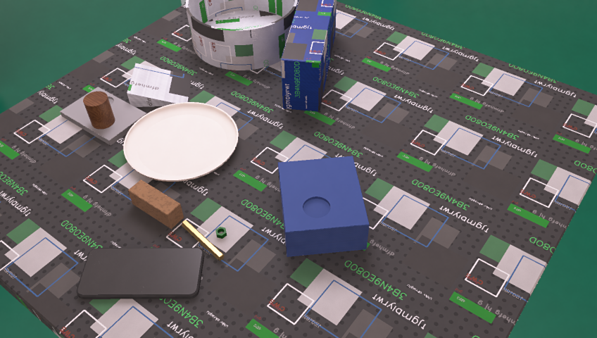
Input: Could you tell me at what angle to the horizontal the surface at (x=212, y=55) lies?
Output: about 89°
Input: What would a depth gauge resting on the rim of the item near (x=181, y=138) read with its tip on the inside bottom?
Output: about 10 mm
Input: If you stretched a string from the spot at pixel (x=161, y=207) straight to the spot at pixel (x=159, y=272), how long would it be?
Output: about 86 mm
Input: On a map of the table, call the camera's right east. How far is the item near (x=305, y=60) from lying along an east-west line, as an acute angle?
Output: about 81°
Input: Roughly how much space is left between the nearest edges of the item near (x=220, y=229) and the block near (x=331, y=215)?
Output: about 72 mm
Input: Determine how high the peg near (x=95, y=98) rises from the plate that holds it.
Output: about 44 mm
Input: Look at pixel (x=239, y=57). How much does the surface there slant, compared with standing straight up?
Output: about 1°
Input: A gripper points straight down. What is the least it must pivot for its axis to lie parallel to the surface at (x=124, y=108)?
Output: about 90°
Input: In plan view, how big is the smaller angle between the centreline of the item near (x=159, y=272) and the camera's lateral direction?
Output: about 0°
